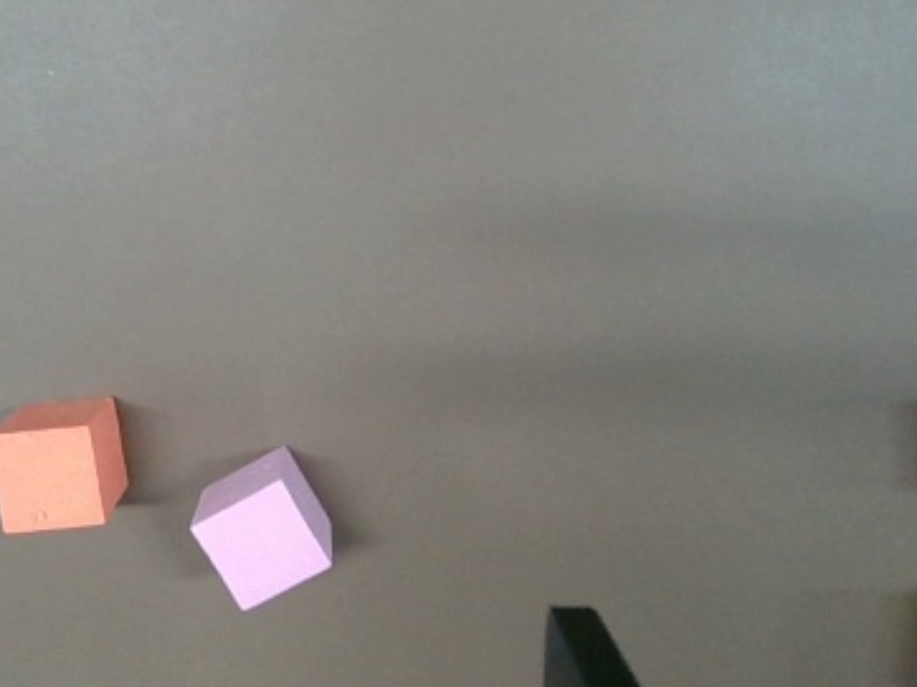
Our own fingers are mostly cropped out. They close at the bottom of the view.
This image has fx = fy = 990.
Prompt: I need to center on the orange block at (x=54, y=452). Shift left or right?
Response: left

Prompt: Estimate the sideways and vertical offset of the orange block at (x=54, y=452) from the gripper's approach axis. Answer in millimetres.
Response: In the gripper's frame, pointing the fingers straight at the orange block at (x=54, y=452) calls for a shift of 140 mm to the left and 65 mm down.

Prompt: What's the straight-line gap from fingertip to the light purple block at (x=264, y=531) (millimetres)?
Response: Estimated at 401 mm.

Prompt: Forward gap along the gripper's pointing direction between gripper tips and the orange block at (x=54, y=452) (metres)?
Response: Close to 0.384 m.

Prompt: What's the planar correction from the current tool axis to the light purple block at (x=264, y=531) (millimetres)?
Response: Go 22 mm to the left and 110 mm down.

